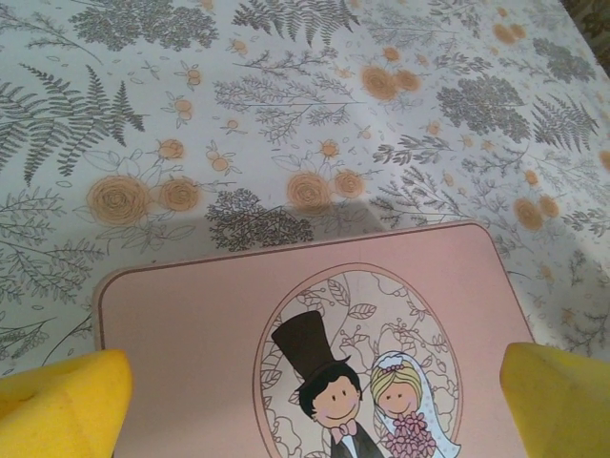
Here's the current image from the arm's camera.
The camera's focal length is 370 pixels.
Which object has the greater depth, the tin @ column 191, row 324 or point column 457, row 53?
point column 457, row 53
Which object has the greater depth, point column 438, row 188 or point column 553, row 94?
point column 553, row 94
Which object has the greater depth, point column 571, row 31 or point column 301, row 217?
point column 571, row 31
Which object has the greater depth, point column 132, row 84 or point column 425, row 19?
point column 425, row 19
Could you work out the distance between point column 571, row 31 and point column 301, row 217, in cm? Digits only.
64.4
